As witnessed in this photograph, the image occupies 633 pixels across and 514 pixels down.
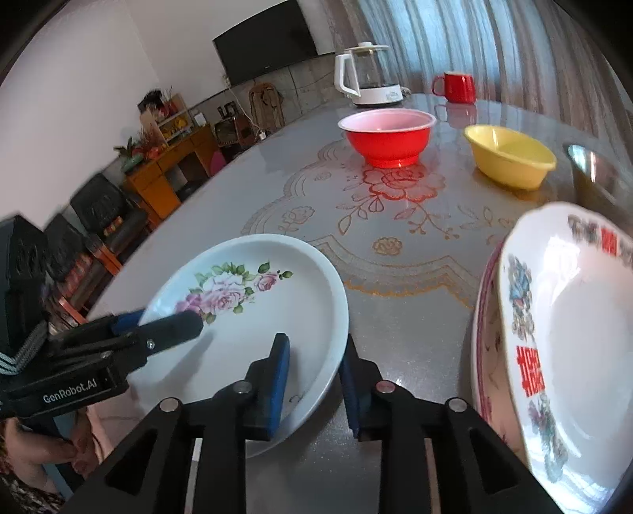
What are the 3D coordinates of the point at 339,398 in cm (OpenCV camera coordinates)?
(1.4, 6.2, 11.2)

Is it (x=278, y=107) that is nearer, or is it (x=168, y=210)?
(x=278, y=107)

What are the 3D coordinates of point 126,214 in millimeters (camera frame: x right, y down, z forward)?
(-1956, -649, 1960)

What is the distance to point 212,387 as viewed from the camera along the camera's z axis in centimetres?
12.7

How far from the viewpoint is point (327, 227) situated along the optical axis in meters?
0.201

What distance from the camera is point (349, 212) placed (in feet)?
0.679

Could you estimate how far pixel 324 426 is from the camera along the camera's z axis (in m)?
0.104

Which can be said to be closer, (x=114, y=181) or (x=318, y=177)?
(x=318, y=177)

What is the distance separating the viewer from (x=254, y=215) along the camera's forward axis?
0.251 m

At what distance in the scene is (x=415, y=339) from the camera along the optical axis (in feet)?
0.395

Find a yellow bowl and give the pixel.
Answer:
(510,154)

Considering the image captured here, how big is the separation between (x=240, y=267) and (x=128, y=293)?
0.609 feet

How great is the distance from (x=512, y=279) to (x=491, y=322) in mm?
23

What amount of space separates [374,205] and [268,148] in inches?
12.26

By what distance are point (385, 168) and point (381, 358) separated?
21.3 centimetres

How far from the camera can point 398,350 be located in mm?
119

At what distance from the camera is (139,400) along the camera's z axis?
4.96 inches

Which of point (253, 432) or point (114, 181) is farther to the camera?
point (114, 181)
